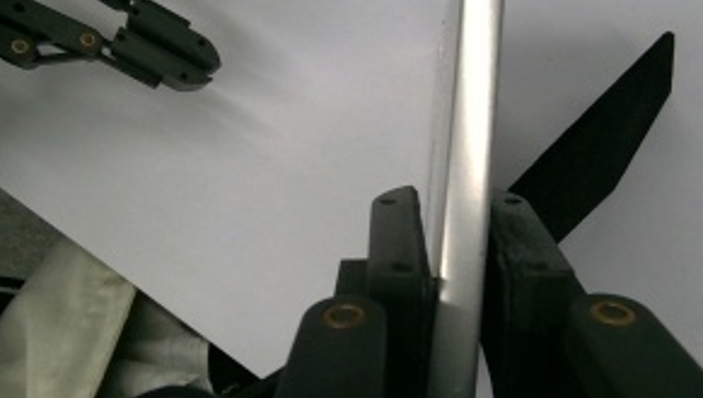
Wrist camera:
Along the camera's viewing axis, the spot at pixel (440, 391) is 0.069 metres out.
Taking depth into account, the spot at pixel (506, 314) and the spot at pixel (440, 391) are 0.015 metres apart.
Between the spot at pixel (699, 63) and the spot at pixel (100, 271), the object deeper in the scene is the spot at pixel (100, 271).
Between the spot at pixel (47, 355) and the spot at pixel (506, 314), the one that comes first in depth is the spot at pixel (506, 314).
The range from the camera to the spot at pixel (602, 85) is 0.214 metres.
